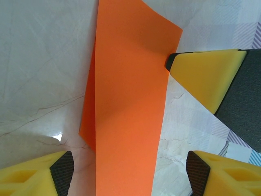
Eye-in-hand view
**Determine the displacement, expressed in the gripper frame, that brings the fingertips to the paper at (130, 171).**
Right by 0.002m / down by 0.056m / forward by 0.037m.

